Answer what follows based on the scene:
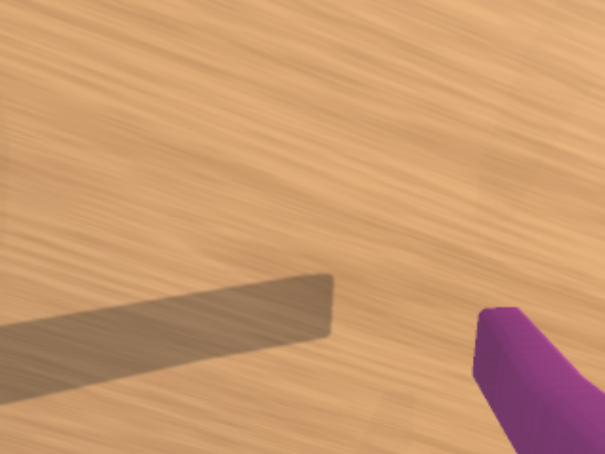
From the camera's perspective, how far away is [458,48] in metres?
0.13

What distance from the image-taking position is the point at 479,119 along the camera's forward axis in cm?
13.2

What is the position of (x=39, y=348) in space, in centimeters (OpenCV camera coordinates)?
(-5.0, 2.3, 14.1)

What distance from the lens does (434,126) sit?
132 mm

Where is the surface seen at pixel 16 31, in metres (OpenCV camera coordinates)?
(-0.045, -0.031, 0.115)

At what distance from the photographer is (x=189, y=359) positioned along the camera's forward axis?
147mm

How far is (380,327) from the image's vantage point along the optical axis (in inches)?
5.86

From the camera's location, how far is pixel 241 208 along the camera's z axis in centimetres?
13.4

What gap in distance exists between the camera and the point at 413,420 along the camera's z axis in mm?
160

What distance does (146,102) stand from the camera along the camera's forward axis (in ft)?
0.40

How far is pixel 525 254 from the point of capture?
0.15 m
